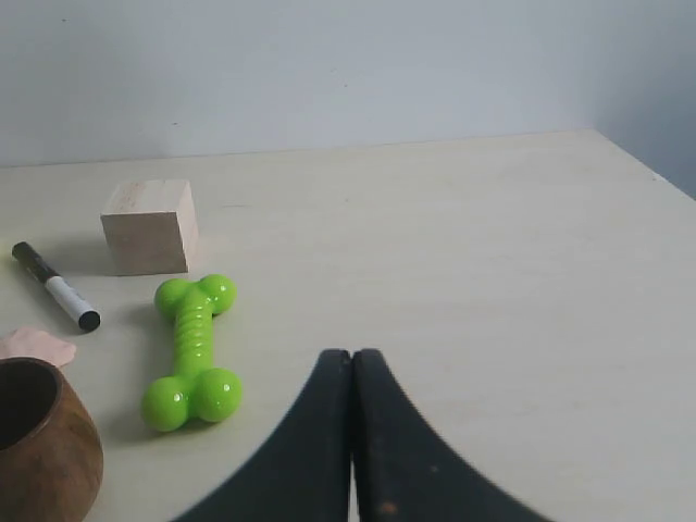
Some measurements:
Operator: How far does the spot at (149, 147) lie from the point of view of this shot? Use cm. Answer in a sentence.
Robot: Looking through the camera, the spot at (149, 147) is about 66.4 cm away.
Operator: For this image, is the spot at (163, 439) less than 15 cm away from the camera?
Robot: No.
Operator: Distance between the spot at (149, 147) and the spot at (683, 465) please
Use cm. Answer in a sentence.
Robot: From the spot at (149, 147) to the spot at (683, 465) it is 61.2 cm.
Operator: Find which of the spot at (683, 465) and the spot at (545, 190) lies farther from the camera. Answer in a sentence.
Robot: Of the spot at (683, 465) and the spot at (545, 190), the more remote from the camera is the spot at (545, 190).
